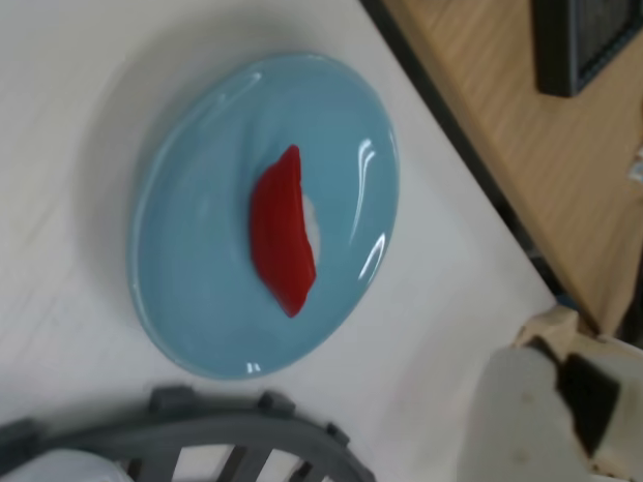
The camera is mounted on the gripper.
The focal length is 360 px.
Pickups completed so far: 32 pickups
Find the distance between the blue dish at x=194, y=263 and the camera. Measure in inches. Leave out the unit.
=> 3.9
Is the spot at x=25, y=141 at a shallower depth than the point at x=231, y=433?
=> Yes.
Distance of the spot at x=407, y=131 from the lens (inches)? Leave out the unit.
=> 5.6
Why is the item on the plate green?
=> It isn't green; the item on the plate is mostly red.
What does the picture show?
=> A red piece that looks like toy sushi sits on a blue plate on a white surface, with a dark slatted object and a wooden surface nearby.
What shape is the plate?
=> The plate looks oval in this view.
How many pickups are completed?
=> 32 pickups have been completed so far.
